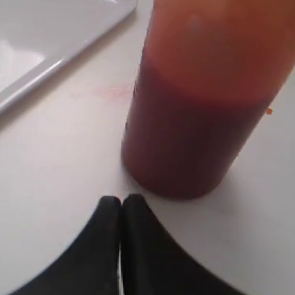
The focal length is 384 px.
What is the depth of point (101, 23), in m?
0.33
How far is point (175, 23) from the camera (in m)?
0.15
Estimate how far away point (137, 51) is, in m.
0.32
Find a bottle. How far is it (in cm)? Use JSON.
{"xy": [223, 68], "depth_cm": 14.9}
